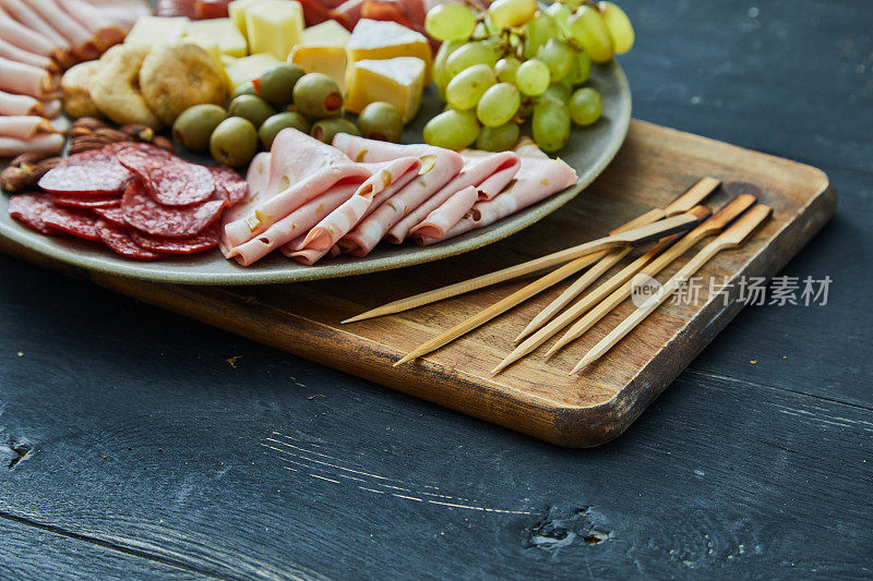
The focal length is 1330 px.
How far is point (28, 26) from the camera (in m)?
0.649
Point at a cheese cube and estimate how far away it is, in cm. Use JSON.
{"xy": [387, 43], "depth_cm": 61.6}
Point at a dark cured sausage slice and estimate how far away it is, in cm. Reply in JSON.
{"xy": [167, 215], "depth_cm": 52.1}
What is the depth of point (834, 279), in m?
0.554
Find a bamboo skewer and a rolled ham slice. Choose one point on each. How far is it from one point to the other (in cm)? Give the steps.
Bamboo skewer: pixel (536, 264), depth ≈ 52.2 cm
Rolled ham slice: pixel (515, 194), depth ≈ 53.7 cm
Offset in the image plane ≈ 2.9 cm
Depth offset = 53.7 − 52.2 = 1.5 cm
Straight-line distance = √(offset in the image plane² + depth offset²) = √(2.9² + 1.5²) = 3.3 cm
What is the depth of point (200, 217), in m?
0.521
